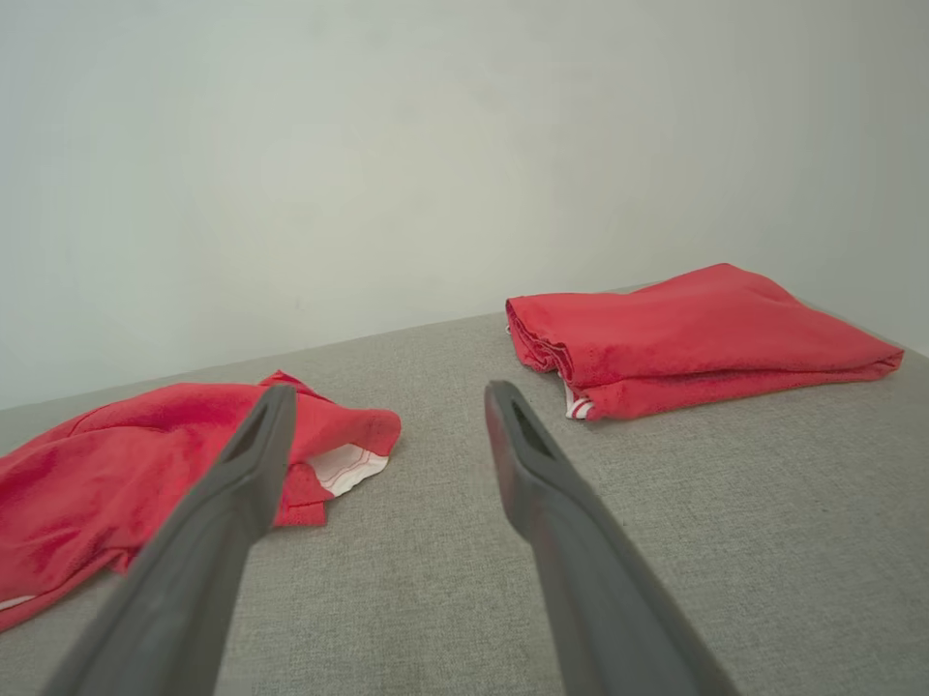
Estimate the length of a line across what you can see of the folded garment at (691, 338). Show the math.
Real size ~ 21.0 cm
Opposite edges: (525, 365), (832, 316)
Size in the image = sqrt((832 - 525)**2 + (365 - 316)**2) = 311 px
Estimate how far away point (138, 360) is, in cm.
66.7
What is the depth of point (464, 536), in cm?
23.2
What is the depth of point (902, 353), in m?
0.277
